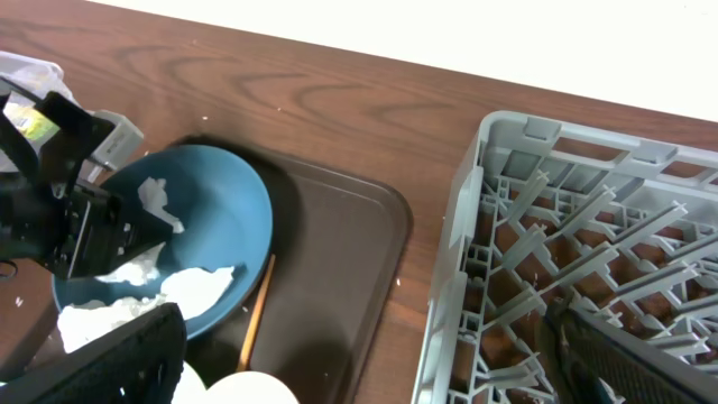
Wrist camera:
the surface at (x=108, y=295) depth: 34.5 cm.
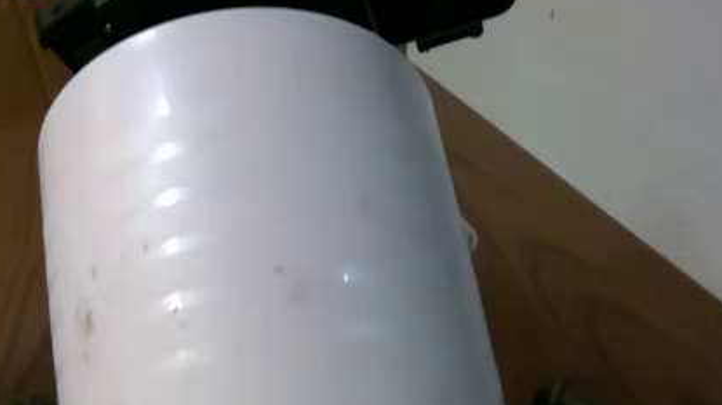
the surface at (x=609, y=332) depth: 49.3 cm.
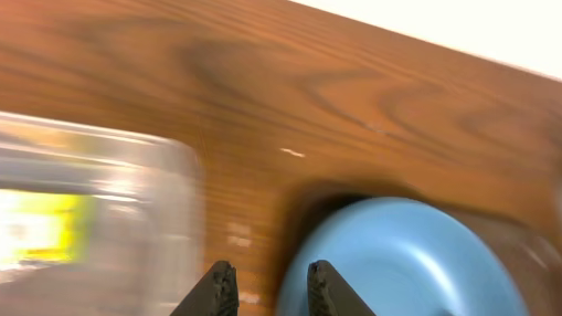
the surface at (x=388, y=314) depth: 29.7 cm.
